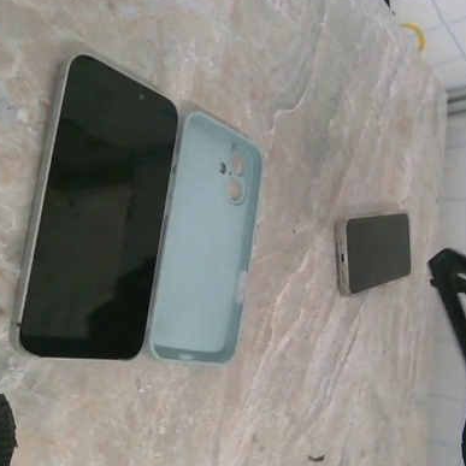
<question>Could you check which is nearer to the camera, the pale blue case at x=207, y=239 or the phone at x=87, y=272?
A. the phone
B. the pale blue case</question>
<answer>A.</answer>
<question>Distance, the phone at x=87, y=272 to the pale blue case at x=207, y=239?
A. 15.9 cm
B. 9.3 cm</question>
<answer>B.</answer>
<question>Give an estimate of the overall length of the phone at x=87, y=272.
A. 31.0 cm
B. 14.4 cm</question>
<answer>B.</answer>
